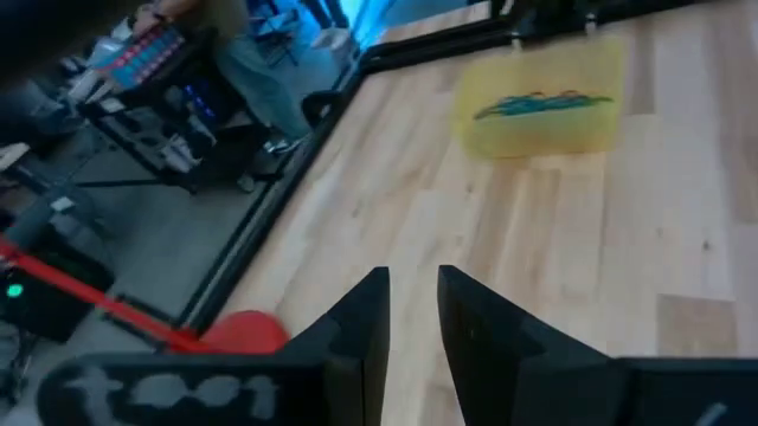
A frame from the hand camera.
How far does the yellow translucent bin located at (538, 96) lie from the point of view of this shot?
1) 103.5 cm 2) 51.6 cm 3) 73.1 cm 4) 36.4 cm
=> 2) 51.6 cm
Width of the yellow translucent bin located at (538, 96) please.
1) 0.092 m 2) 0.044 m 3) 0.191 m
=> 3) 0.191 m
